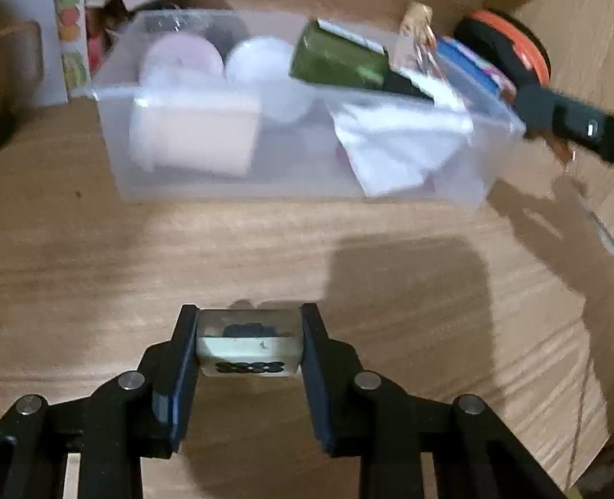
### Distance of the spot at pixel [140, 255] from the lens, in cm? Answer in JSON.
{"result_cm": 15.8}

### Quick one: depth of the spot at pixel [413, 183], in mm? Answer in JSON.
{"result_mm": 218}

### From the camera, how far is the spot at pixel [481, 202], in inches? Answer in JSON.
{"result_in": 9.5}

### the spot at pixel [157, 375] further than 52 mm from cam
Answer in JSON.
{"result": true}

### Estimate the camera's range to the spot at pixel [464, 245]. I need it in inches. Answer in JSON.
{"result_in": 8.6}

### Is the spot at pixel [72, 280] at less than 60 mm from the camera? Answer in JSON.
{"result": false}

